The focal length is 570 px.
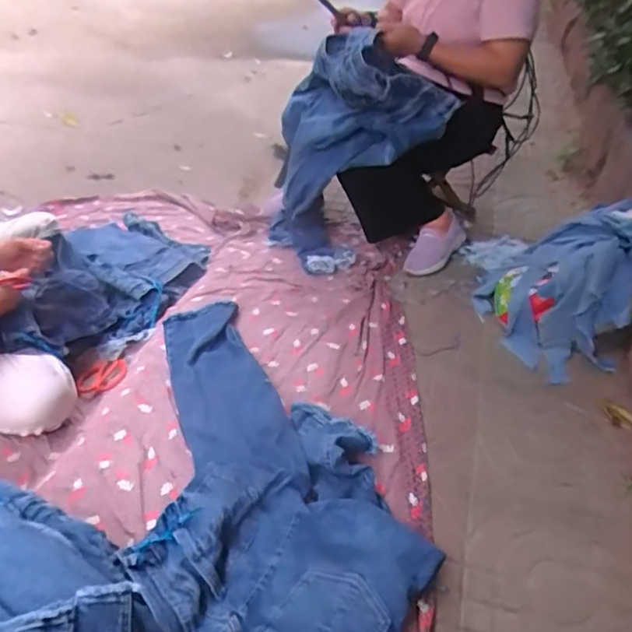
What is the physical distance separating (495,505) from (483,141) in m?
1.081

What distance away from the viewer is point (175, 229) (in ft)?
6.027

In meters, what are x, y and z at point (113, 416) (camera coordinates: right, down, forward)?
(-0.389, 0.192, 1.103)

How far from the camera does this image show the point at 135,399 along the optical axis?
113.1cm

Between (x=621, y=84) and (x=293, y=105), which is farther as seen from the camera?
(x=621, y=84)

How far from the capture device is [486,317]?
142.8 centimetres

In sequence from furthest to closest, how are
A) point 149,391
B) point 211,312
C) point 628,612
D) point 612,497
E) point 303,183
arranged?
1. point 303,183
2. point 211,312
3. point 149,391
4. point 612,497
5. point 628,612

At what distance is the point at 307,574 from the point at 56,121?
83.64 inches

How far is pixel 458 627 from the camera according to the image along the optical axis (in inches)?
31.77

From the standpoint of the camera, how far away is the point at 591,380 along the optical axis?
123.5 cm

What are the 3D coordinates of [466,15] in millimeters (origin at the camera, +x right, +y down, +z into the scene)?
(412, -823, 1573)

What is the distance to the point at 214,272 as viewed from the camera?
1.496m

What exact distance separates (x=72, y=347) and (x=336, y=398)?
607mm

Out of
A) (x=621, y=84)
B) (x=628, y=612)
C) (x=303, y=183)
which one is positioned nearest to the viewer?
(x=628, y=612)

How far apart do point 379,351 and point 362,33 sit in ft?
2.790

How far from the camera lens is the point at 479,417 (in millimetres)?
1142

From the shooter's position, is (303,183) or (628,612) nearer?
(628,612)

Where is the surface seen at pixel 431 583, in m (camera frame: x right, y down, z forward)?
(0.171, 0.396, 0.852)

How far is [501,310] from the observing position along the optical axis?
1.378 metres

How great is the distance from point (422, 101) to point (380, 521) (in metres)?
1.041

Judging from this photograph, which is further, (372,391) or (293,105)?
(293,105)

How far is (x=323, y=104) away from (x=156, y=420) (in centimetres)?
87.7

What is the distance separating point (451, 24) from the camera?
1.596 metres
